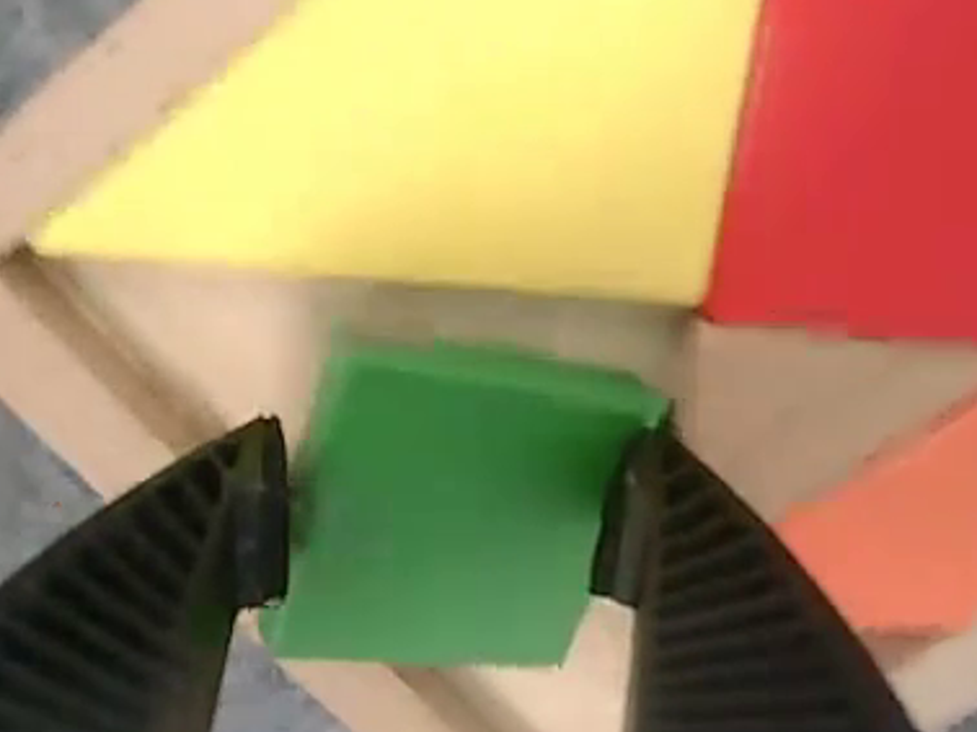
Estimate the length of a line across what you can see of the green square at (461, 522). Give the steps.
True size: about 3.9 cm
Opposite edges: (430, 666), (499, 347)
Size in pixels = sqrt((499 - 430)^2 + (666 - 347)^2) = 326 px
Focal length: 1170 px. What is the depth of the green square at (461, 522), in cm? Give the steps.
Depth = focal length * true size / size in pixels = 1170 * 3.9 / 326 = 14.0 cm
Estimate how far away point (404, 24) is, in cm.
11.7
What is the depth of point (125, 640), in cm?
9.4
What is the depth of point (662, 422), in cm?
12.7
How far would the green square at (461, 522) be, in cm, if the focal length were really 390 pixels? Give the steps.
Depth = focal length * true size / size in pixels = 390 * 3.9 / 326 = 4.7 cm
